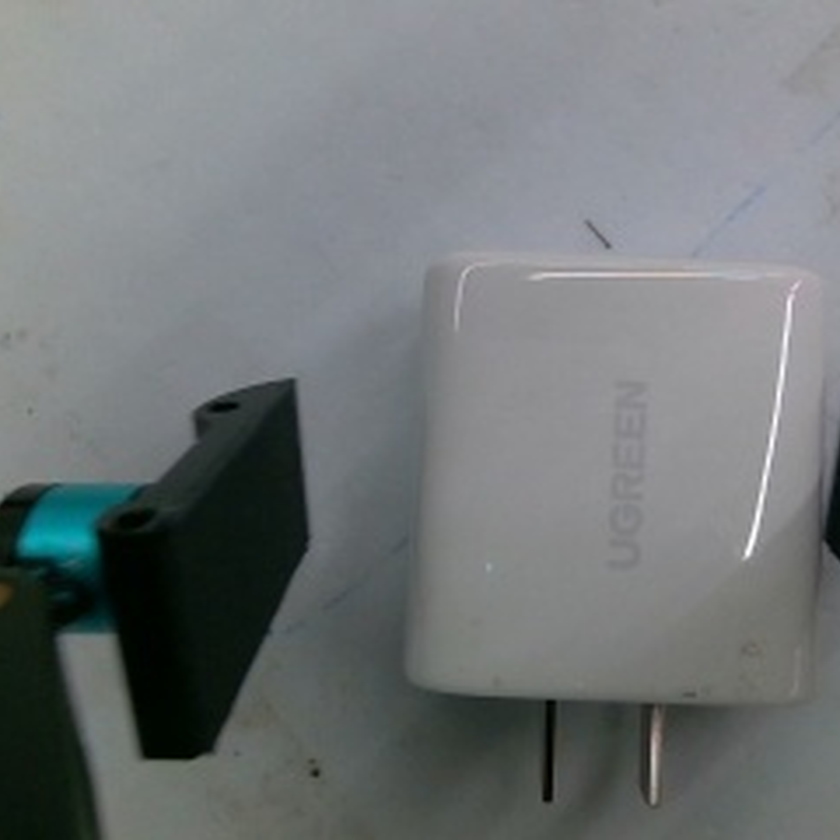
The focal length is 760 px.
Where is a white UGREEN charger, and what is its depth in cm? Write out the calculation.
Position in the image: (617, 568)
Opposite edges: (608, 699), (631, 262)
Size in pixels = √((631 − 608)² + (699 − 262)²) = 438 px
Physical size ≈ 4.7 cm
Depth = focal length × physical size / size in pixels = 760 × 4.7 / 438 = 8.2 cm
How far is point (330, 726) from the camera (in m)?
0.107
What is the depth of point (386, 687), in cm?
10.7
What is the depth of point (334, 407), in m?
0.110
